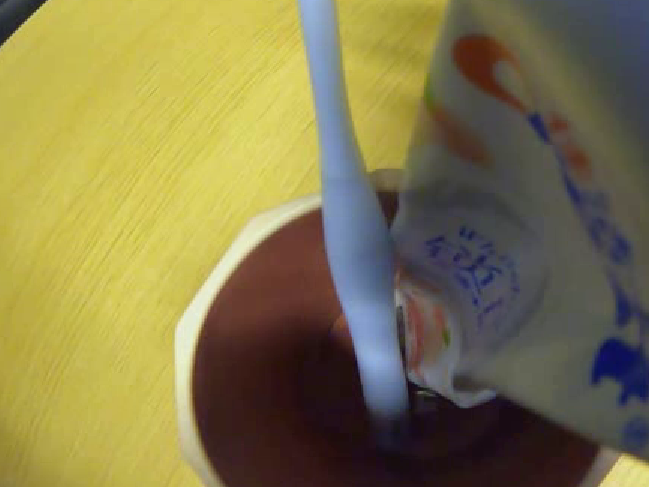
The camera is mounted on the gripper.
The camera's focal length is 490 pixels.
1. Find out if point (141, 291) is farther than 10 cm from the camera
yes
2. Find out if point (233, 366) is farther than 13 cm from the camera
no
3. Find out if point (258, 381) is farther than 16 cm from the camera
no
4. Find out if point (180, 56) is farther than 40 cm from the camera
no
5. Find out if point (409, 120) is farther than 11 cm from the camera
yes
6. Find out if point (162, 450) is farther than 40 cm from the camera
no
